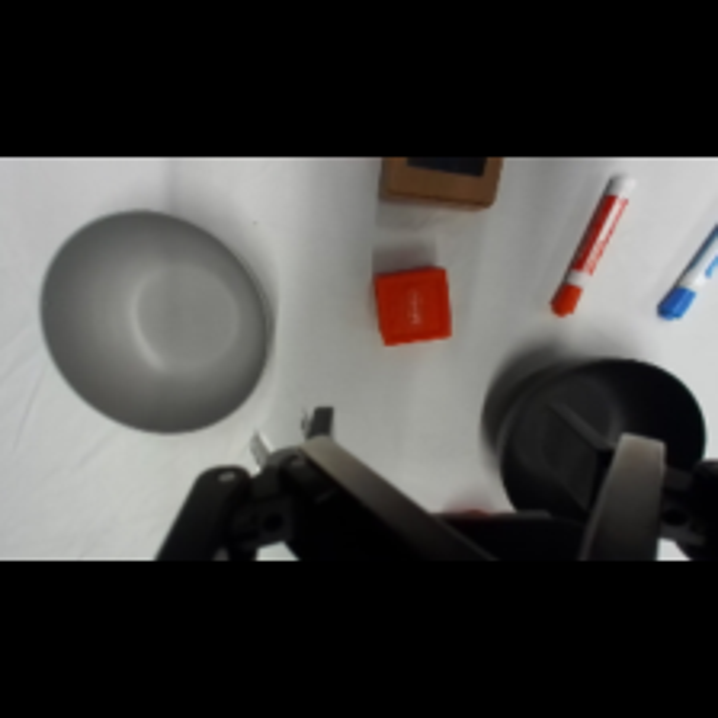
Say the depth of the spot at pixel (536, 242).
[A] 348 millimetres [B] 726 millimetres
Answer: [A] 348 millimetres
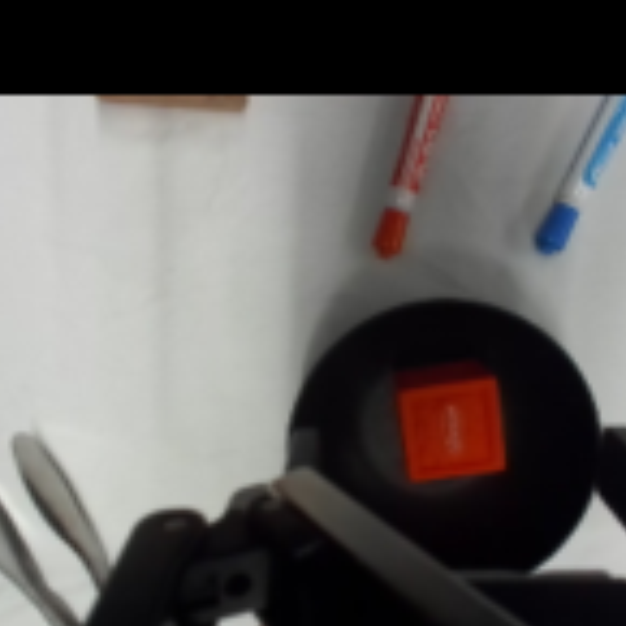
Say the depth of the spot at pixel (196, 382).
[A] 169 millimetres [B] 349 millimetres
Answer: [B] 349 millimetres
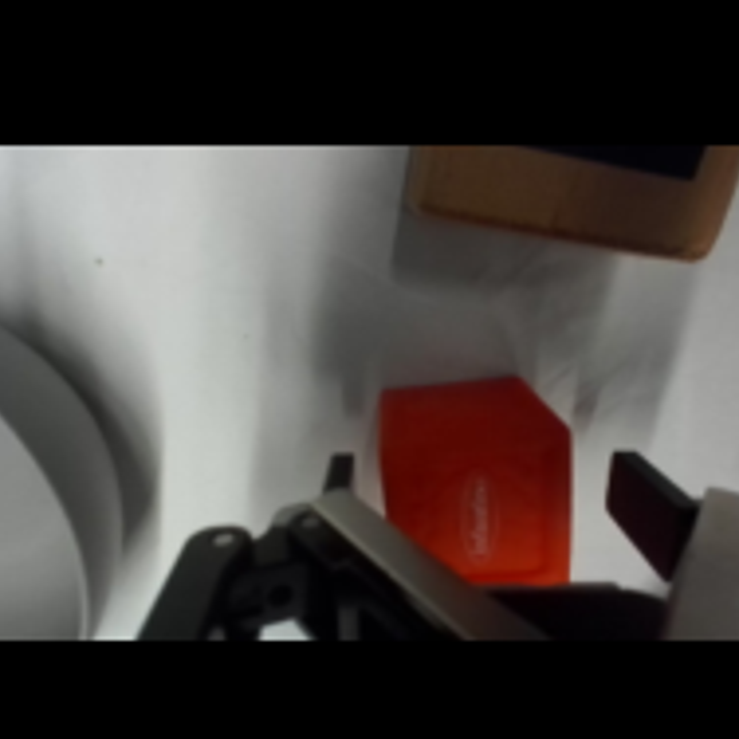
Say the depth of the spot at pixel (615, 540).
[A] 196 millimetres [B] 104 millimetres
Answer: [A] 196 millimetres
